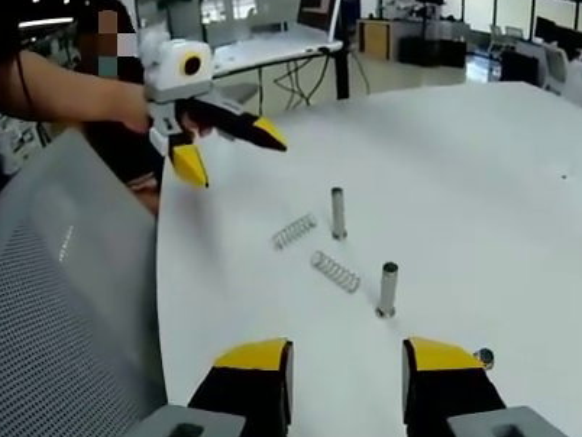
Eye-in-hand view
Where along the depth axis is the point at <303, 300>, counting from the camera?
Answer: Approximately 26.8 centimeters
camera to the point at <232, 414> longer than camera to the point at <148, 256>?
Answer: No
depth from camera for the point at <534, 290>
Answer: Approximately 22.1 centimeters
